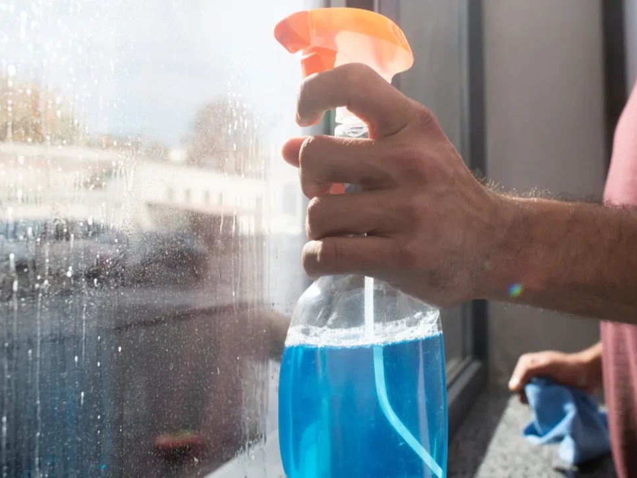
distance from camera to the spot at column 428, row 159: 12.6in
the blue microfiber cloth at pixel column 566, row 421 depth value: 26.9in
nearest to cam (the spot at column 6, row 156|the spot at column 541, row 218): the spot at column 6, row 156
distance between the spot at column 61, row 299 and the blue microfiber cloth at pixel column 566, row 421: 23.5in
the spot at column 61, row 299 depth estimate: 10.5in
